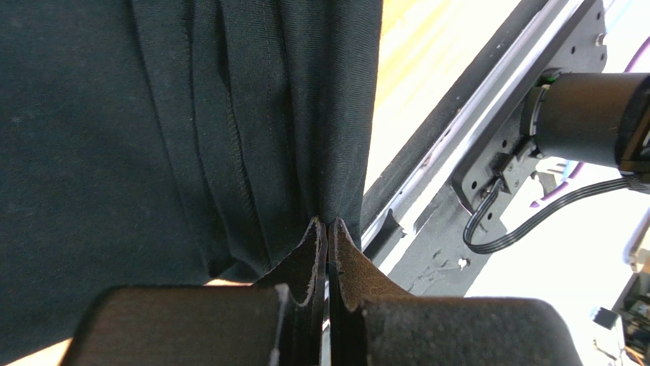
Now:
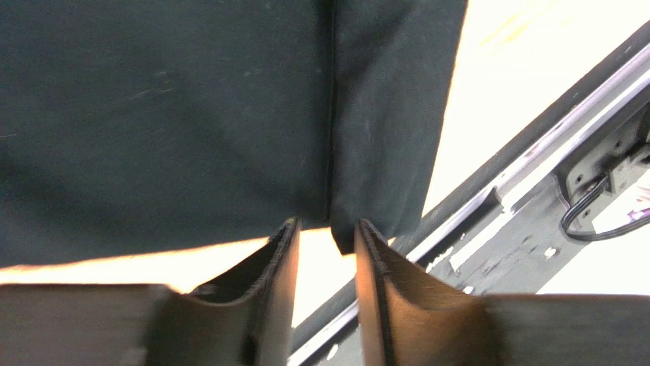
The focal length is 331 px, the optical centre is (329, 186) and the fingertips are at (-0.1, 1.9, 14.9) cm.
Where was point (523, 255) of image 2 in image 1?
[435, 273]
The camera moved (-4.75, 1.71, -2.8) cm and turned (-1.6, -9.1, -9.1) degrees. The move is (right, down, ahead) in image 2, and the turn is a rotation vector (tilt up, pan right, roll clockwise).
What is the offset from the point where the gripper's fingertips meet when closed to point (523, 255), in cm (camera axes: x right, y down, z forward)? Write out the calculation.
Match in image 1: (435, 273)
Lens distortion: small
Without the rotation = (435, 273) rotated by (1.6, 9.1, 9.1) degrees = (480, 289)
Disparity in x = 480 − 523 = -43 px
Pixels from centre = 480 − 329 = 151 px
Depth = (focal length × move right − pixels from centre × move ahead) ÷ disparity = (331 × (-4.75) − 151 × (-2.8)) ÷ (-43) = (-1572.25 − (-422.8)) ÷ (-43) = -1149.45 ÷ (-43) = 26.7 cm
Right of the camera ≈ 15.8 cm
Down from the camera ≈ 5.6 cm
Offset = (right, down, depth) − fingertips = (15.8, 5.6, 26.7) − (-0.1, 1.9, 14.9) = (15.9, 3.7, 11.8) cm
Would the fingertips close on that exact spot? no
